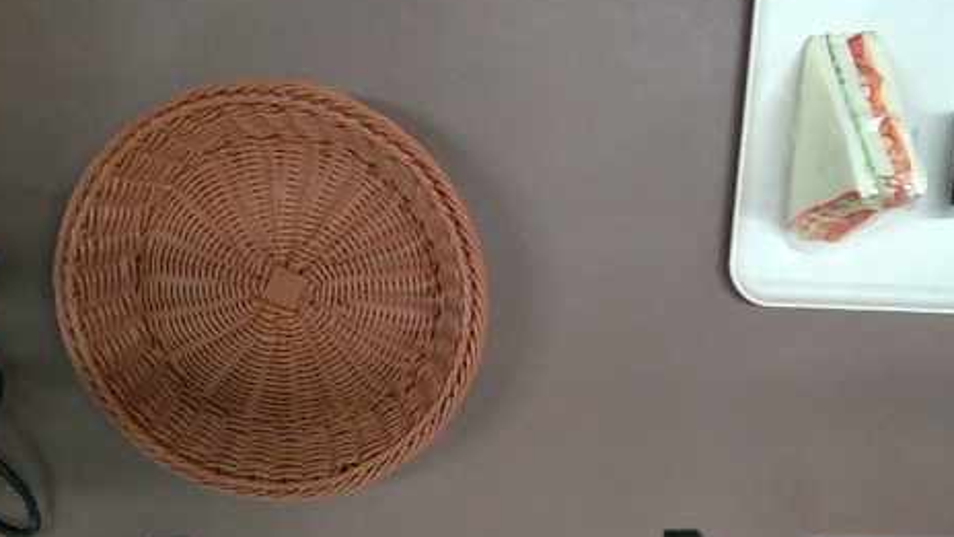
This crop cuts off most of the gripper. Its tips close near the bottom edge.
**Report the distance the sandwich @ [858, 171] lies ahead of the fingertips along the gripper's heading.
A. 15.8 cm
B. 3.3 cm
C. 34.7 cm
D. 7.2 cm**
C

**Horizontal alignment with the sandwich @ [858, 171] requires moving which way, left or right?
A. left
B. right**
B

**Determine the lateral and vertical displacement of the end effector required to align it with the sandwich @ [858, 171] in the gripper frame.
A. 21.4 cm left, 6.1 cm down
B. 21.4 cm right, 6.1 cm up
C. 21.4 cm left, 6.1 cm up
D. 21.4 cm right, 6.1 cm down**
B

